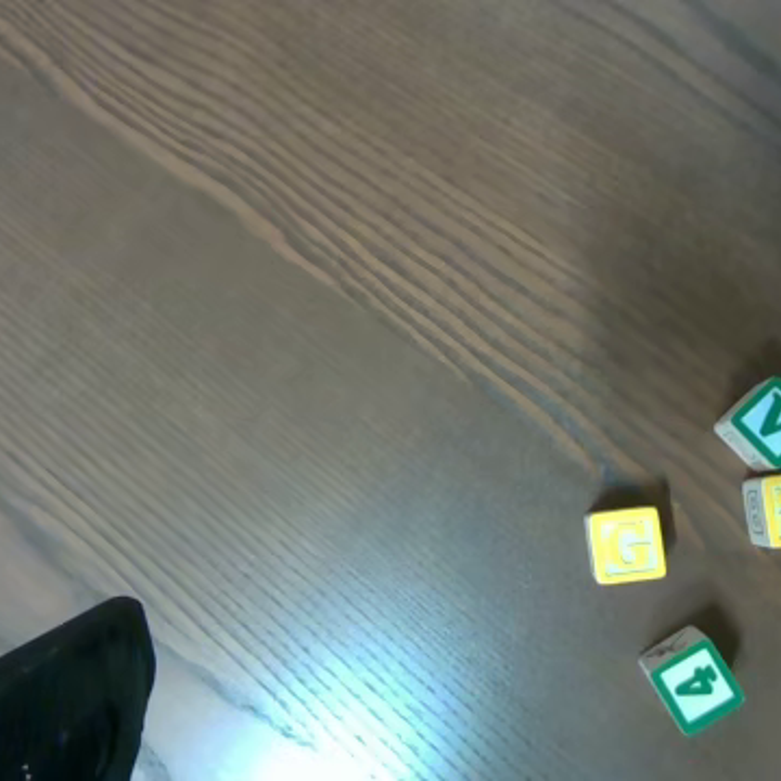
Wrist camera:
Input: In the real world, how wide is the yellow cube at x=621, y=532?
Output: 3.0 cm
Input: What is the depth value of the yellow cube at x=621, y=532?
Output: 30.6 cm
